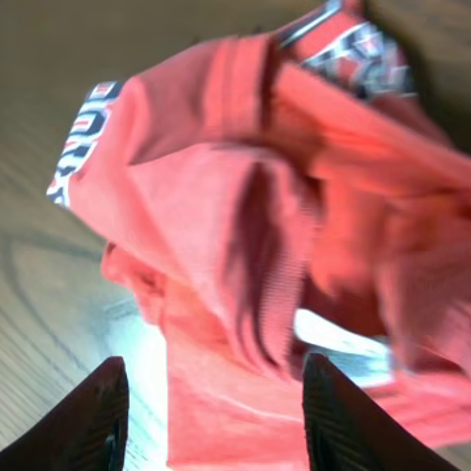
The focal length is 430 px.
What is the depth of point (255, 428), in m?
0.20
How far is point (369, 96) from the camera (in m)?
0.20
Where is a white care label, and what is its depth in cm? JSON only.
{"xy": [355, 352], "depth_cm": 16.4}
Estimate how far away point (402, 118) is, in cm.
19.2
